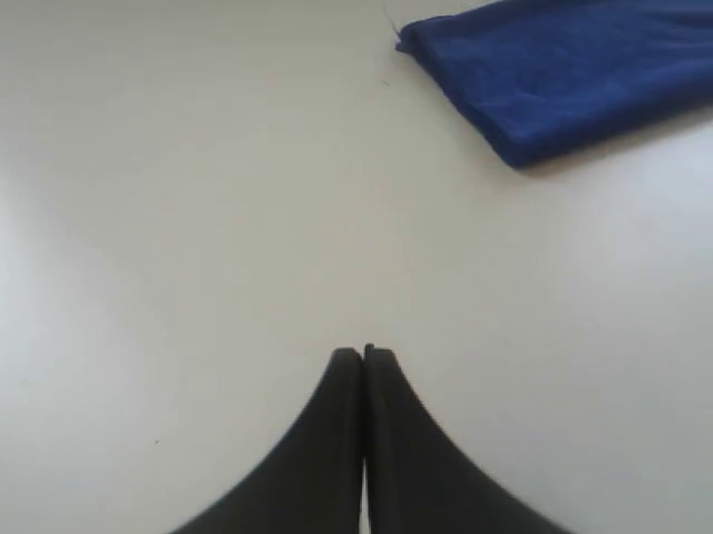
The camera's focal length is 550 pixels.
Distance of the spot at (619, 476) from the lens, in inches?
Around 7.7 inches.
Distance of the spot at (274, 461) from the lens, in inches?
Around 3.0 inches.
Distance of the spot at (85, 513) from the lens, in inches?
Around 8.1 inches.
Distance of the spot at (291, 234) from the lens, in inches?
Around 11.6 inches.
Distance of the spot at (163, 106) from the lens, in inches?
Around 15.5 inches.
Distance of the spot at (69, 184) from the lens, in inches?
Around 13.5 inches.
